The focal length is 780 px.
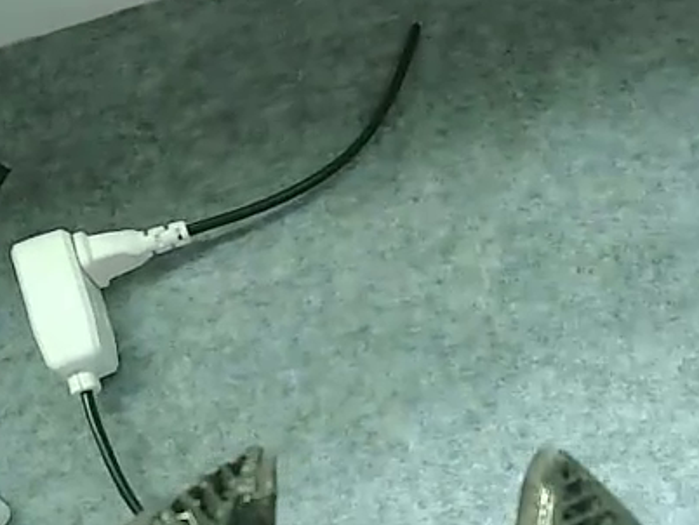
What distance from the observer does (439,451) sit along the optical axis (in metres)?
0.262

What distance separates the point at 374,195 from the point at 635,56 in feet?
0.364

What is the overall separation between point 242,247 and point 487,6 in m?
0.134

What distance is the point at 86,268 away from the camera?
0.267 metres

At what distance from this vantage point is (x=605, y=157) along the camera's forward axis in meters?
0.291

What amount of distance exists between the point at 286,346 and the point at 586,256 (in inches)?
4.37

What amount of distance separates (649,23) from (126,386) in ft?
0.777

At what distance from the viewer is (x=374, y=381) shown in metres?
0.271

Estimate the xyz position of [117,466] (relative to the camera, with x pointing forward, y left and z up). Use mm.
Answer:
(257, 78, -68)

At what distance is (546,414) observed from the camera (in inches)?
10.37

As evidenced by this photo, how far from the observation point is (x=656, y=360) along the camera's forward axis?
0.875ft

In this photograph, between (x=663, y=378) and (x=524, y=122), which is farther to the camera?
(x=524, y=122)

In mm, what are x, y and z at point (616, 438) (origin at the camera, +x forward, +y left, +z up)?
(259, -89, -59)

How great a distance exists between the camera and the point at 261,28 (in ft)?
1.041

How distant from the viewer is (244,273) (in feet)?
0.941

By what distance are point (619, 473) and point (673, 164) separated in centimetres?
11.3

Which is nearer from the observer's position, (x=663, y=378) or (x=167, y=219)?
(x=663, y=378)

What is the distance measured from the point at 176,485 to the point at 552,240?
15.8cm

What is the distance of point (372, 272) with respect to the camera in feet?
0.930

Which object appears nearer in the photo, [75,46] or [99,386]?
[99,386]

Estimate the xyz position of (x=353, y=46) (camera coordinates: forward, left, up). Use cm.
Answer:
(31.2, -0.2, 8.4)
